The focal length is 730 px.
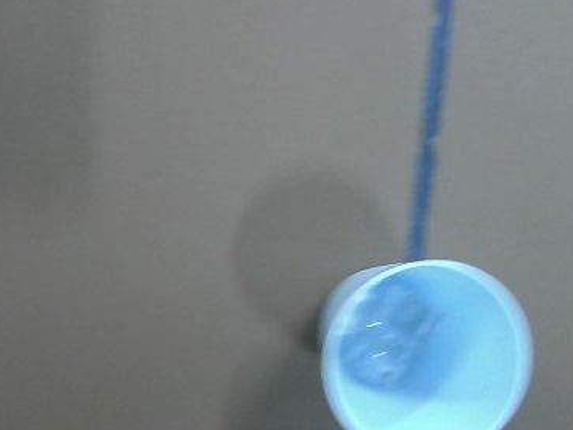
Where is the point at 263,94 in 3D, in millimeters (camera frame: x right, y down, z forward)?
(-11, -59, 356)

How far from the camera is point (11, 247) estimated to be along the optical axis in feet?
1.128

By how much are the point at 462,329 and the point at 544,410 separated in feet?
0.268

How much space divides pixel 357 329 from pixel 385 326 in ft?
0.046

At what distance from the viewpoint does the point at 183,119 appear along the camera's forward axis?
0.352 meters

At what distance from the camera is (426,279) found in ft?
1.103

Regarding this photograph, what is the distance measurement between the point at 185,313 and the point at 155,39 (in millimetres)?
134

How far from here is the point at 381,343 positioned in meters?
0.354

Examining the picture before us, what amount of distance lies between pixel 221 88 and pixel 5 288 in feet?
0.468

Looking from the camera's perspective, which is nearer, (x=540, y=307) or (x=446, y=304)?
(x=446, y=304)

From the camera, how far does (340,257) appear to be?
0.361 m

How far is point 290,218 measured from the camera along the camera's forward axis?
358 millimetres

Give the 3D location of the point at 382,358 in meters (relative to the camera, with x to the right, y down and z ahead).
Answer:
(0.046, 0.069, 0.353)

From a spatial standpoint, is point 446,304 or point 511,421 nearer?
point 446,304

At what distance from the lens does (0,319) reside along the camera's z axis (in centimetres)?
34.4

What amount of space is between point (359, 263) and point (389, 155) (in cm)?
5.5

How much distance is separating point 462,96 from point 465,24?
3.5 cm

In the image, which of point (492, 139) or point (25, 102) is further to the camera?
point (492, 139)

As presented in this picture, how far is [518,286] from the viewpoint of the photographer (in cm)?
37.2

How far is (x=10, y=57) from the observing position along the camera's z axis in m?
0.342

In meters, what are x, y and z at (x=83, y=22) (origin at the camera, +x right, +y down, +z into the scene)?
(-0.097, -0.092, 0.345)
